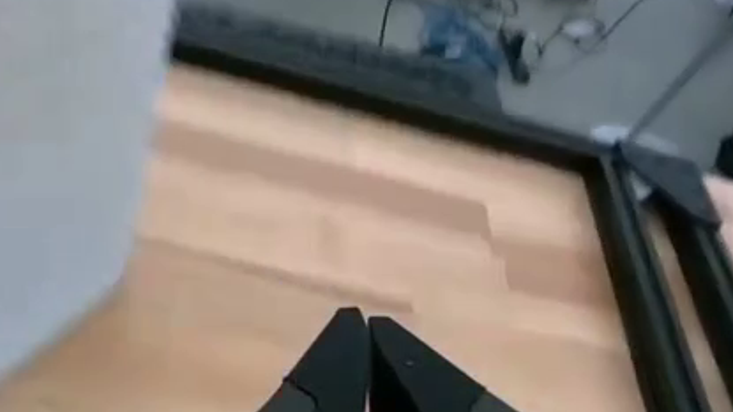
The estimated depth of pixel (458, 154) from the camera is 0.395 m.
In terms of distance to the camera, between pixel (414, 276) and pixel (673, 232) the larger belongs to pixel (673, 232).
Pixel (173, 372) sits 0.233 m from the camera.
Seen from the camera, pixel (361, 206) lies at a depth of 0.335 m.
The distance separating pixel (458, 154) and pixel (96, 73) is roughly 0.275 m.
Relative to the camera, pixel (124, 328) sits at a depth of 0.239 m.
